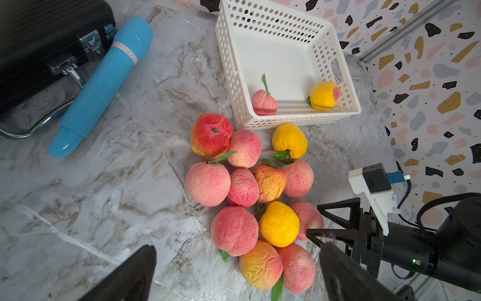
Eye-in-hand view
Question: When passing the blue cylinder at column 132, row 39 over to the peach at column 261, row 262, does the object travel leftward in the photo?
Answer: no

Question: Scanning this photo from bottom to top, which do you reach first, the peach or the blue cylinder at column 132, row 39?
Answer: the peach

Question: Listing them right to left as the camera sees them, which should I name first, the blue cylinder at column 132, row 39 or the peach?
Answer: the peach

